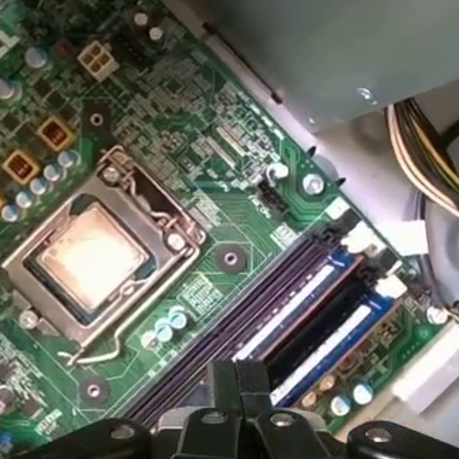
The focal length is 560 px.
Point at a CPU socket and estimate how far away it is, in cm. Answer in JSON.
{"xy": [114, 246], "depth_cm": 21.4}
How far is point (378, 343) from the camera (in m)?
0.23
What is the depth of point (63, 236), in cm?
21.4
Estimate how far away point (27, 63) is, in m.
0.21
